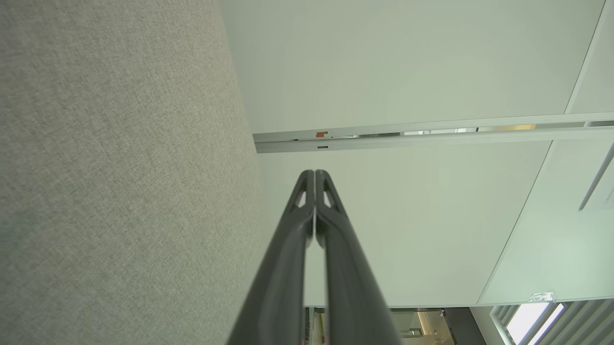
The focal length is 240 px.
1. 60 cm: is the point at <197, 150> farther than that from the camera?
nope
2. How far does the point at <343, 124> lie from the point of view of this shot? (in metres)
0.742 m
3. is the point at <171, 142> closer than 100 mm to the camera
nope
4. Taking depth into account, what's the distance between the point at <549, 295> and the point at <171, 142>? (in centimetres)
200.7 cm
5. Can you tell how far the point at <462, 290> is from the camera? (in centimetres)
122.9 cm
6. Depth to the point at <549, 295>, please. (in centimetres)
125.3 cm
